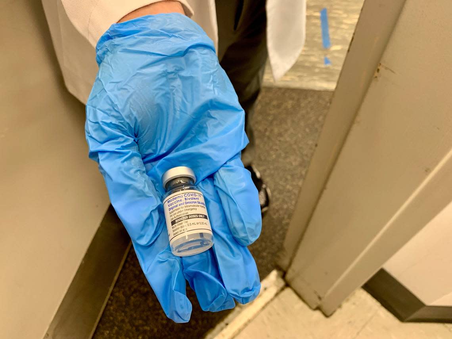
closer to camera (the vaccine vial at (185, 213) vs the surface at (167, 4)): the vaccine vial at (185, 213)
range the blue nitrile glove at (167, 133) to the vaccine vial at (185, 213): 2.3 in
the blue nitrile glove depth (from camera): 10.1 in
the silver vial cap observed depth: 9.4 in
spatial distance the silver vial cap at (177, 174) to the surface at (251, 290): 3.2 in
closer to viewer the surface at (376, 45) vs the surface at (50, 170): the surface at (376, 45)
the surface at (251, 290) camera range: 9.5 in
